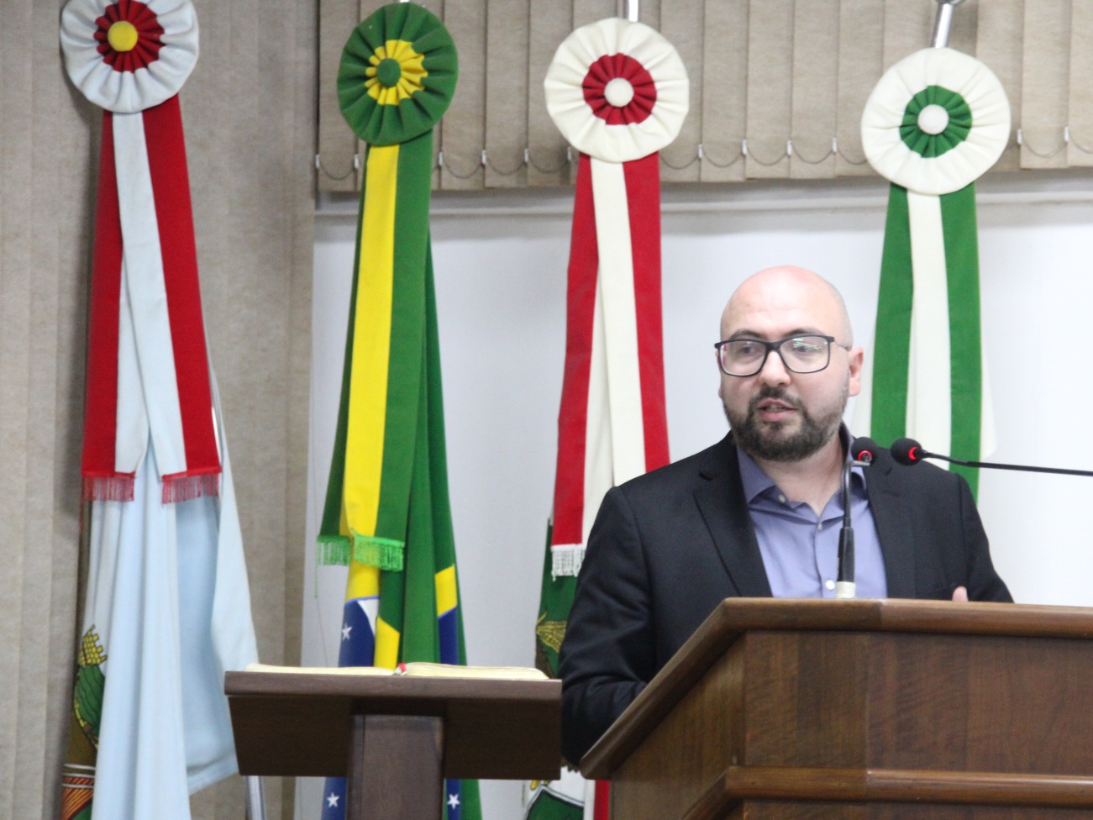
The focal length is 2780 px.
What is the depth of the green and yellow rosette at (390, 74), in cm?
620.3
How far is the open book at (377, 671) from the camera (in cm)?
293.0
